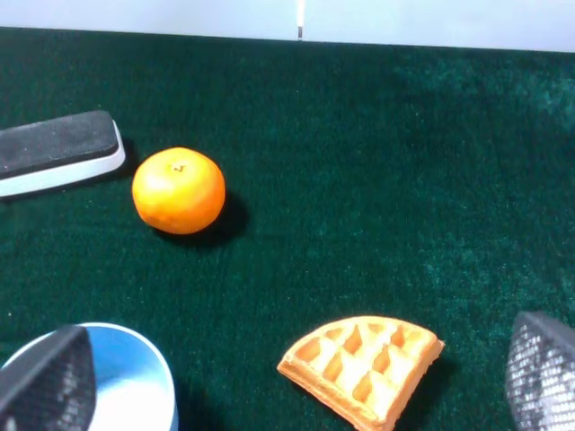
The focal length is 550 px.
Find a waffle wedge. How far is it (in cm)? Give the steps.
Location: (365, 368)
Opposite edges: (314, 330), (412, 392)
Apparent size = √((412 − 314)² + (392 − 330)²) = 116 px
Actual size ≈ 7.5 cm
Depth = focal length × actual size ÷ apparent size = 550 × 7.5 ÷ 116 = 35.6 cm
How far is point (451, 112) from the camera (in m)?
0.578
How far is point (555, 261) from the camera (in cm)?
45.9
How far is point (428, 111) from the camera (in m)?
0.578
